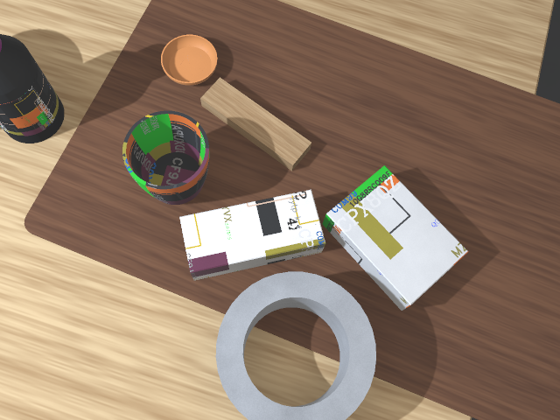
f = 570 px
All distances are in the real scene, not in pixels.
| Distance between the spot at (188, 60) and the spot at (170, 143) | 9 cm |
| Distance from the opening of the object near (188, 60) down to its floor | 1 cm |
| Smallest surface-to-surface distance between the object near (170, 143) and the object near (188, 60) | 6 cm |
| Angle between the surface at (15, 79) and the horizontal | 59 degrees |
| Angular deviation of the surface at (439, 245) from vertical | 90 degrees |
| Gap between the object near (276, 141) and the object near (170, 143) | 4 cm |
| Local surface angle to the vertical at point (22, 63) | 31 degrees |
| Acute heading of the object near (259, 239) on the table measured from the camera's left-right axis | 13 degrees |
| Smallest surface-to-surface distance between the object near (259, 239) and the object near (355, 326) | 2 cm |
